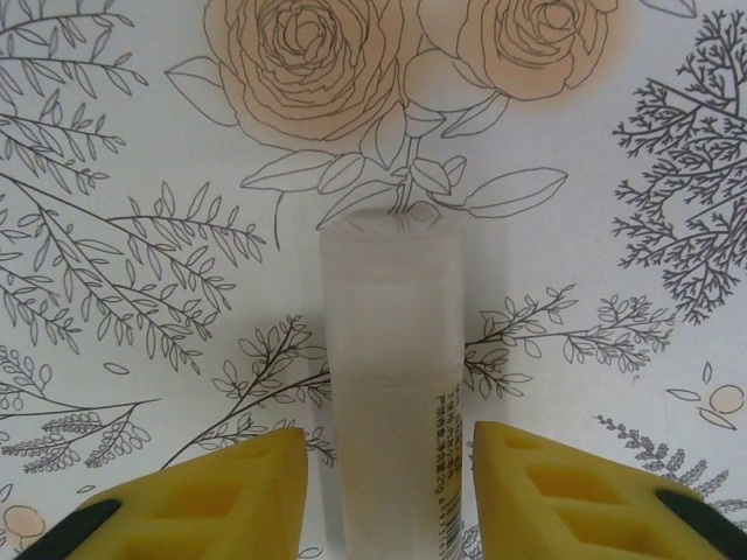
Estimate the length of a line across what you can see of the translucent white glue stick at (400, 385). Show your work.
Physical span ~ 2.3 cm
Edge pixels: (331, 387), (459, 384)
Apparent span = sqrt((459 - 331)**2 + (387 - 384)**2) = 128 px
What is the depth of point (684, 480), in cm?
10.6
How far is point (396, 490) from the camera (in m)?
0.082
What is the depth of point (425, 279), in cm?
7.3
